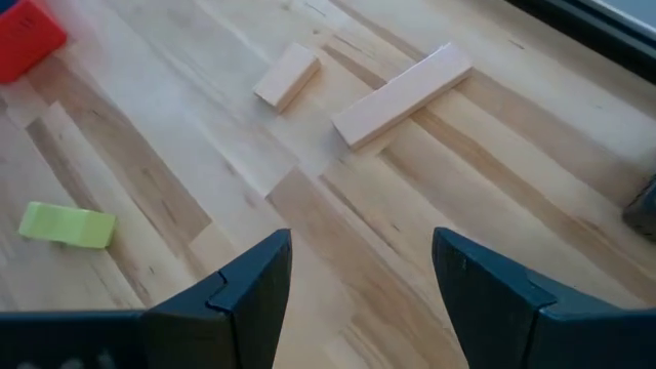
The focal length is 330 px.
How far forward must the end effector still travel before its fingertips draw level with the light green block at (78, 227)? 5.7 inches
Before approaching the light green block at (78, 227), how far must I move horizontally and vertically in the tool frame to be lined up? left by 8.7 inches; down by 2.8 inches
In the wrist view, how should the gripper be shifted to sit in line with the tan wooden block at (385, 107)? right by 1.2 inches; up by 0.8 inches
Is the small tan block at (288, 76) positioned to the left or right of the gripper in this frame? left
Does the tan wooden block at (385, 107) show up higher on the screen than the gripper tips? yes
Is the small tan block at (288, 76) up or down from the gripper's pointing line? up
